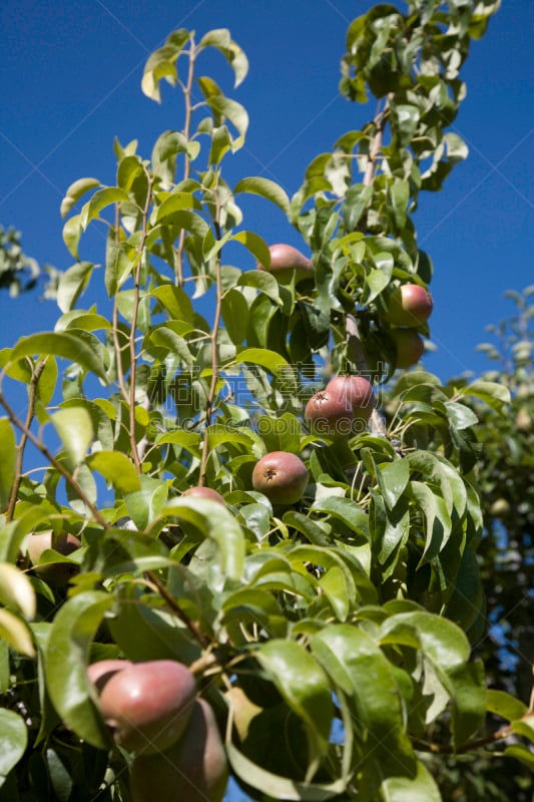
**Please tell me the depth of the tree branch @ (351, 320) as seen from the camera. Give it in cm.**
139.3 cm

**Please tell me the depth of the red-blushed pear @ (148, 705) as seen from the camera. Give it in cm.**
76.8 cm

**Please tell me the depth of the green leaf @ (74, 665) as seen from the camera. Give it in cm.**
77.1 cm

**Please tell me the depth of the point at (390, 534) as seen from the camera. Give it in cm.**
105.3 cm

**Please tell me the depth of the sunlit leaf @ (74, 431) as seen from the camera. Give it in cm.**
81.4 cm

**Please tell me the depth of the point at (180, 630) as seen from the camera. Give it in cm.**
83.6 cm

